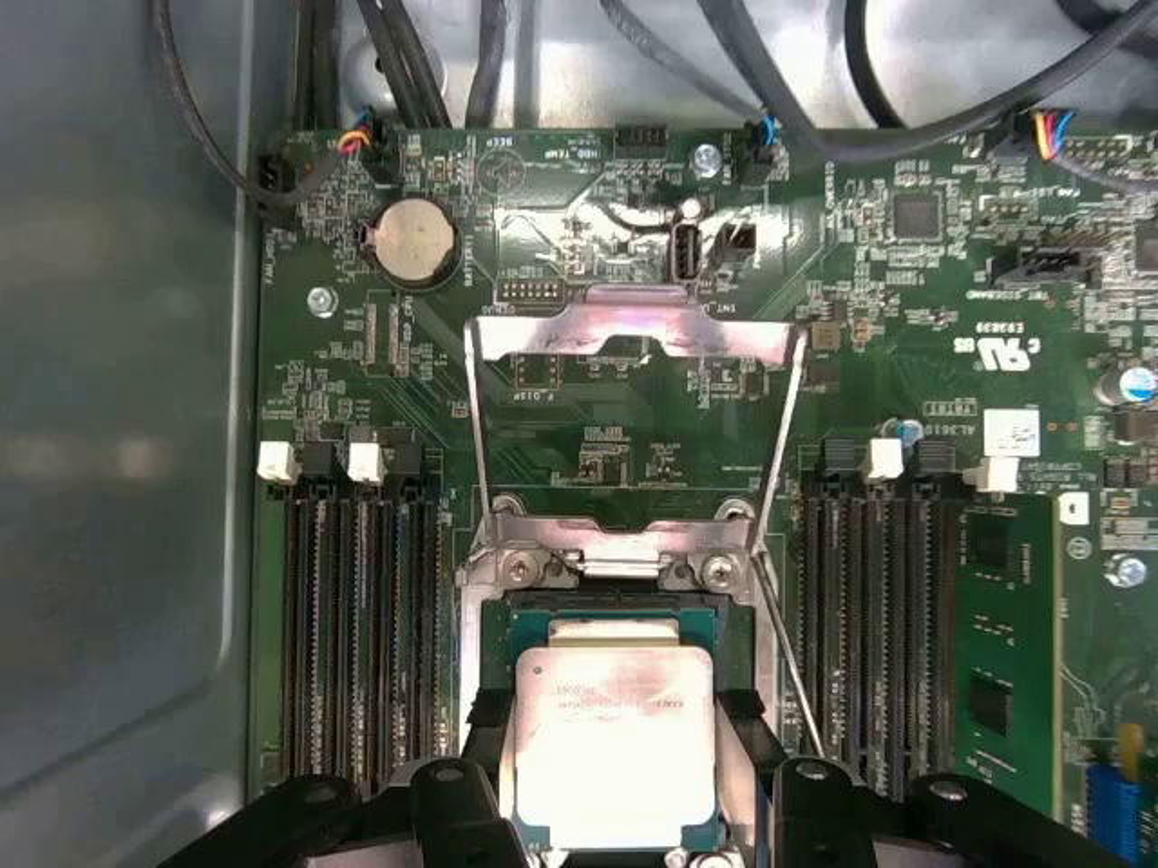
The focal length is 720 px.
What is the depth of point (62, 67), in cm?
11.6
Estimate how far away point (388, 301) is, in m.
0.178
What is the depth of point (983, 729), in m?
0.154
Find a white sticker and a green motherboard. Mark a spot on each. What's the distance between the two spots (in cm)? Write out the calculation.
White sticker: at (1010, 429), depth ~ 17.2 cm
Green motherboard: at (967, 284), depth ~ 17.3 cm
Difference in the image plane ~ 3.7 cm
Depth difference = 17.3 - 17.2 = 0.1 cm
Straight-line distance = sqrt(difference in the image plane**2 + depth difference**2) = sqrt(3.7**2 + 0.1**2) = 3.7 cm
